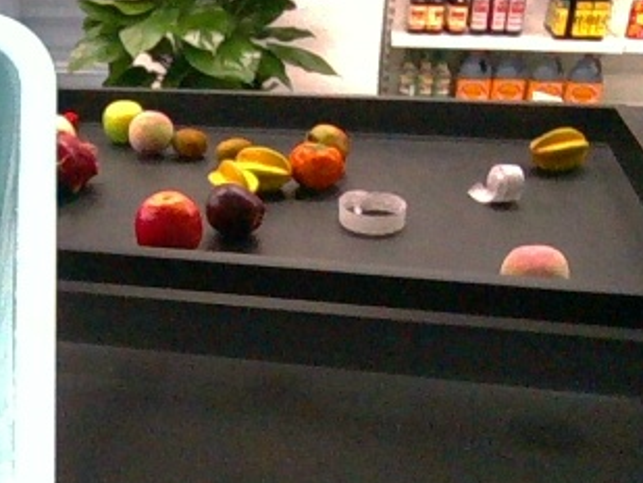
pixel column 471, row 165 depth ... 4.6 feet.
the raised back shelf at column 421, row 248 depth ... 3.7 feet.
pixel column 269, row 211 depth ... 4.1 feet.
pixel column 529, row 436 depth ... 2.6 feet.
pixel column 600, row 186 depth ... 4.4 feet.
pixel column 117, row 234 depth ... 3.8 feet.
straight-line distance pixel column 269, row 211 to pixel column 627, row 454 ... 2.1 feet.
depth of pixel column 477, row 171 ... 4.6 feet.
